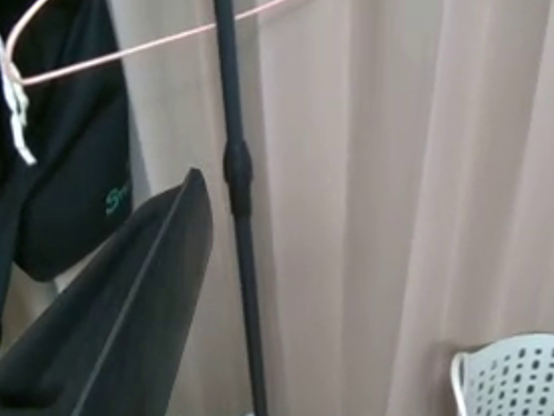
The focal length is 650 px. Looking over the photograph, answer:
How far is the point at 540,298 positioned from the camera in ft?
3.79

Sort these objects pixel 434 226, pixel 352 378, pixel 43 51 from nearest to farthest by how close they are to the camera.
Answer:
1. pixel 43 51
2. pixel 434 226
3. pixel 352 378

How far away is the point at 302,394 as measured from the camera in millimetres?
1334

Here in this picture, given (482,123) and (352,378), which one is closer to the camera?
(482,123)

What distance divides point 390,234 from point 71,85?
530 mm

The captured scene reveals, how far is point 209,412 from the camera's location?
137.3 cm

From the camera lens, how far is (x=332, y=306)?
4.094 ft

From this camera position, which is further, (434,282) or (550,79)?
(434,282)

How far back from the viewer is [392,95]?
0.96m

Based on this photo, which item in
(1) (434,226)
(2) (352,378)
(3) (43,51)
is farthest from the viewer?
(2) (352,378)

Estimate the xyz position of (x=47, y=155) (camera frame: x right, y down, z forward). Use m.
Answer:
(-0.288, -0.066, 0.898)

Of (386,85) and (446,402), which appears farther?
(446,402)

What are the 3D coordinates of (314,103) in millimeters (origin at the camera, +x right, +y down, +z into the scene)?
(57, -156, 984)

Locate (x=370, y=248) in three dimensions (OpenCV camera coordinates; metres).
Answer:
(0.165, 0.070, 1.143)

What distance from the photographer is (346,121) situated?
3.390ft

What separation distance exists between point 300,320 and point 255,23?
563mm

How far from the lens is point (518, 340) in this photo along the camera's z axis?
1.22m

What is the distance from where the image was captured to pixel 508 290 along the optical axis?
113.1cm

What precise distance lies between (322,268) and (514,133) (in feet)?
1.39

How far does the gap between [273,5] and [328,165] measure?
0.953 feet

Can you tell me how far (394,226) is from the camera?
3.530 ft

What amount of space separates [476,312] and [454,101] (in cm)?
45.2

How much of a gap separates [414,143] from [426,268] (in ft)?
0.83
